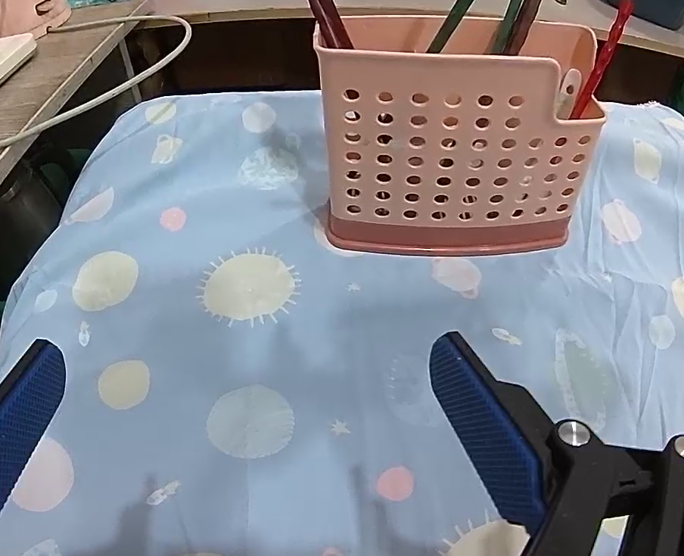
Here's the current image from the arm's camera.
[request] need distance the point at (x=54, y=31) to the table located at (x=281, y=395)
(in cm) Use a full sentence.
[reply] Between the point at (x=54, y=31) and the table located at (x=281, y=395), the distance is 56.3 centimeters.
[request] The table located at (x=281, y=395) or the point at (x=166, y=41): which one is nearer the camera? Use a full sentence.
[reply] Of the table located at (x=281, y=395) and the point at (x=166, y=41), the one in front from the camera's view is the table located at (x=281, y=395).
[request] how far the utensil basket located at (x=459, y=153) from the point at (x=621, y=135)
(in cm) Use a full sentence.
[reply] The segment joining the utensil basket located at (x=459, y=153) and the point at (x=621, y=135) has a length of 22.8 centimeters.
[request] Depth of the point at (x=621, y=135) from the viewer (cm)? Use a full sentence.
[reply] The point at (x=621, y=135) has a depth from the camera of 36.5 centimeters.
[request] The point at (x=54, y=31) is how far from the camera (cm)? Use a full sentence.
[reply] The camera sees the point at (x=54, y=31) at a depth of 46.9 centimeters.
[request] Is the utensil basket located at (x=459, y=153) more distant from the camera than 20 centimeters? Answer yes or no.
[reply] yes
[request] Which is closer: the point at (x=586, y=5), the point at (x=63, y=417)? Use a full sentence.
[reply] Between the point at (x=586, y=5) and the point at (x=63, y=417), the one more in the foreground is the point at (x=63, y=417).
